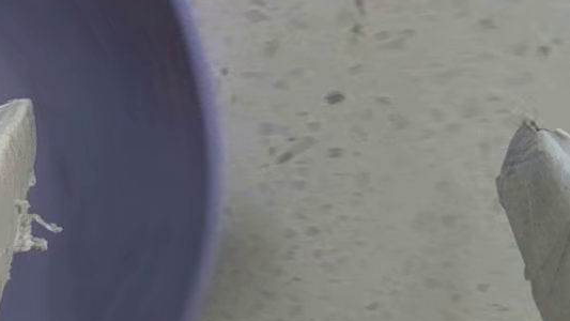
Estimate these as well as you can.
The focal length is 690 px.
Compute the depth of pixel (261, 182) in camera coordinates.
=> 16.7 cm, roughly.
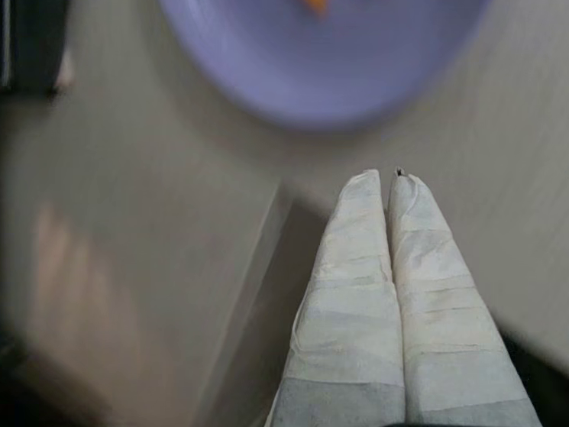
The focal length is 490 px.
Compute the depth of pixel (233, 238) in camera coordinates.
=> 35.1 cm, roughly.
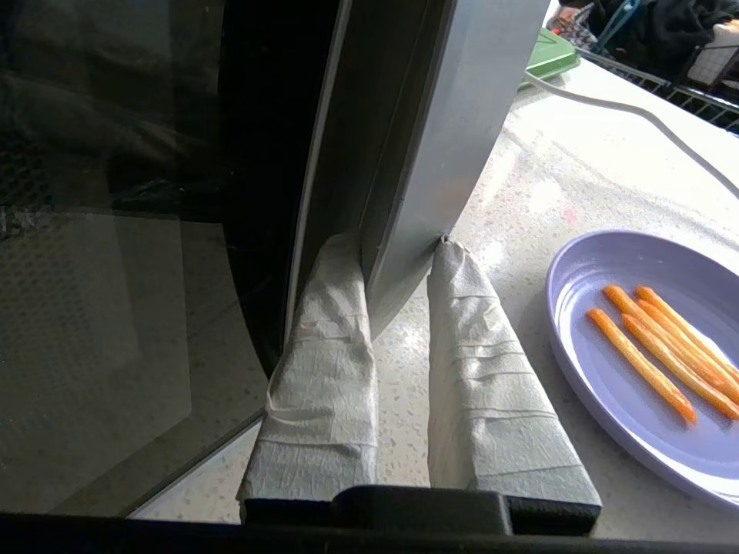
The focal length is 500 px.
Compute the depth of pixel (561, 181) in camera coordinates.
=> 44.5 cm, roughly.
